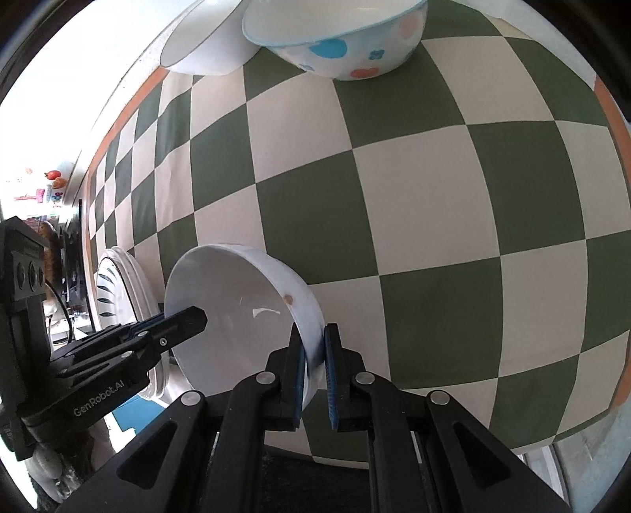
[request] How far is pixel x=266, y=461 from where the picture was taken, in centimeters?
[reply] 19.6 centimeters.
[request] Find the depth of pixel x=398, y=384. Use centimeters.
[reply] 14.3 centimeters.
[request] If I'm looking through this camera, how far away is pixel x=431, y=357, in centimeters?
[reply] 13.4 centimeters.
